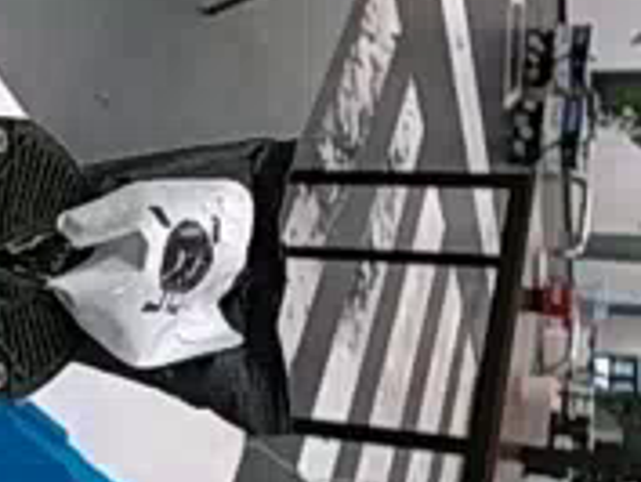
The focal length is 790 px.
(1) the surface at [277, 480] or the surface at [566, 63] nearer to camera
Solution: The surface at [277, 480]
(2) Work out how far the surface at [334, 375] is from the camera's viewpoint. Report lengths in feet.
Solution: 11.1 feet
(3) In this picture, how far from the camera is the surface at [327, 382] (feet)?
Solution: 10.9 feet
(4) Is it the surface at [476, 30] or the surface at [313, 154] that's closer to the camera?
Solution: The surface at [313, 154]
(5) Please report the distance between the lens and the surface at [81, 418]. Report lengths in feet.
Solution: 2.0 feet
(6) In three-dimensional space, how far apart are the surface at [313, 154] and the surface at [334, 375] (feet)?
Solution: 3.2 feet
